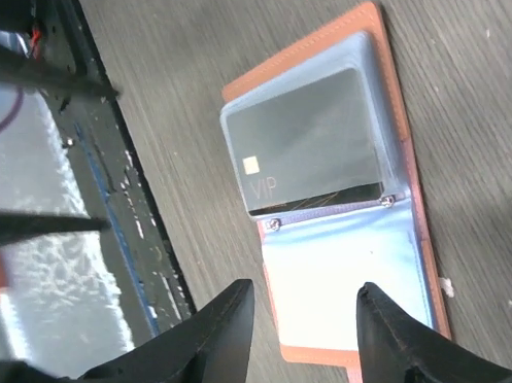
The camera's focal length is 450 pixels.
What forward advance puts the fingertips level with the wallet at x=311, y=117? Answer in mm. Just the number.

82

